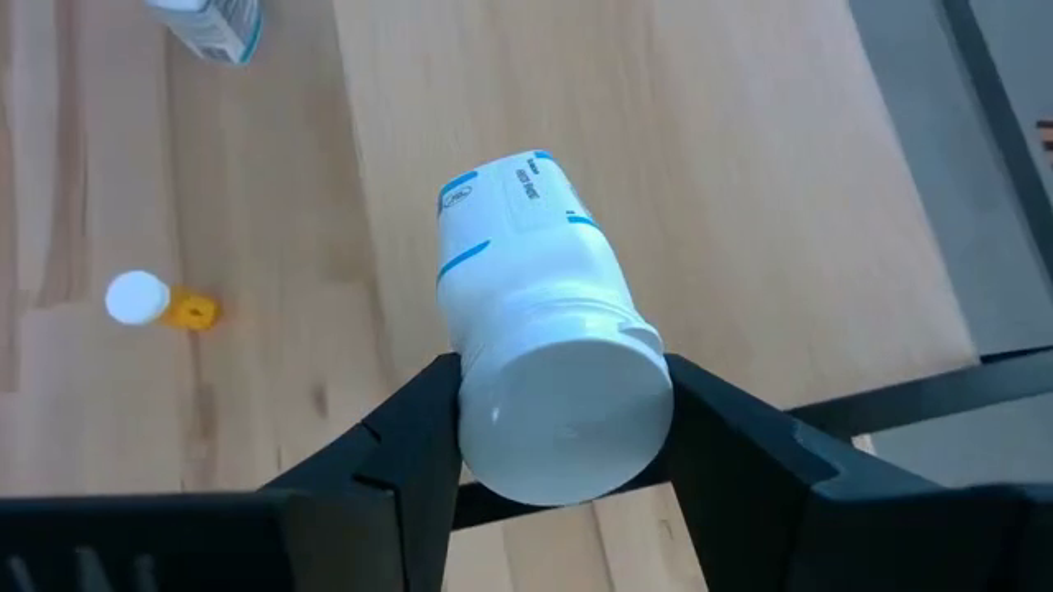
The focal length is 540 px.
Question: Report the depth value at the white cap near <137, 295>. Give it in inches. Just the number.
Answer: 10.3

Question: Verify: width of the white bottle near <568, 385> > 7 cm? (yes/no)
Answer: No

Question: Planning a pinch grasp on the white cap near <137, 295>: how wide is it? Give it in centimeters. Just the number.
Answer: 2.8

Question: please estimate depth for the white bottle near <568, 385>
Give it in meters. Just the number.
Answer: 0.089

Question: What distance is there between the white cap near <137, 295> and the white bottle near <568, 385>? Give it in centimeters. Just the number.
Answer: 26.3

